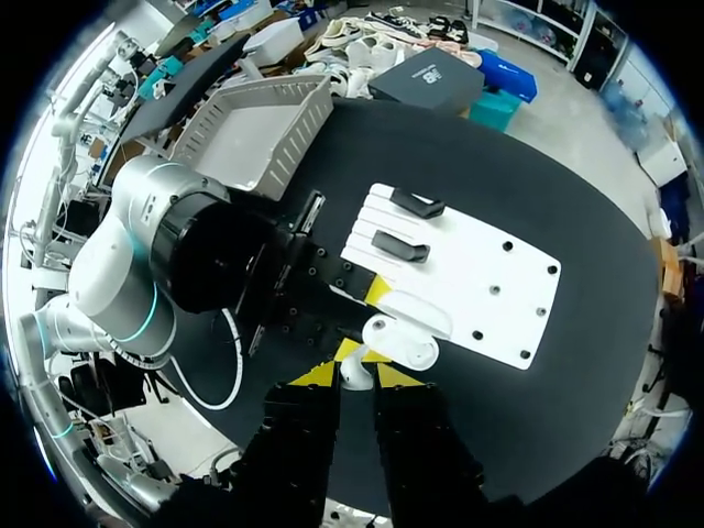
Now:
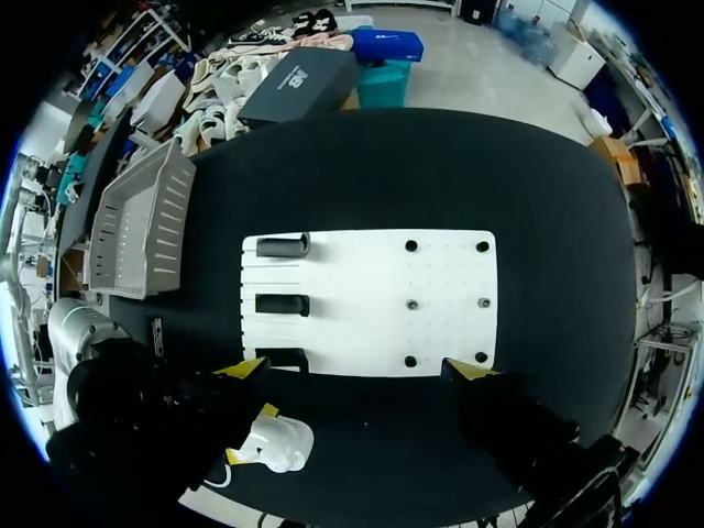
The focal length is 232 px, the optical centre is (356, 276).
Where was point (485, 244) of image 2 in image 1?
[554, 269]
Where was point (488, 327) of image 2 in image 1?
[537, 333]
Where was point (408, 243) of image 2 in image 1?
[506, 243]
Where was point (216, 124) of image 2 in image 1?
[340, 82]
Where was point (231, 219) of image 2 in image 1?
[357, 163]
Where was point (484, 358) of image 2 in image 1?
[527, 356]
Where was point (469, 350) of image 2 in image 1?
[519, 345]
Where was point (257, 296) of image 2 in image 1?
[378, 232]
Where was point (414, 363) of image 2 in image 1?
[480, 337]
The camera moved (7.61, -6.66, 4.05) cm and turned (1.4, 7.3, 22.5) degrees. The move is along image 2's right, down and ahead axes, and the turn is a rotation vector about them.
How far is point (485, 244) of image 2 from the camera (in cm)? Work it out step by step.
Same point in image 1: (554, 269)
Lens distortion: too large to triangulate
Depth by eye ≈ 22.0 cm
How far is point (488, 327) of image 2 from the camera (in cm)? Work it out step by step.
Same point in image 1: (537, 333)
Lens distortion: too large to triangulate
Depth by eye ≈ 22.1 cm
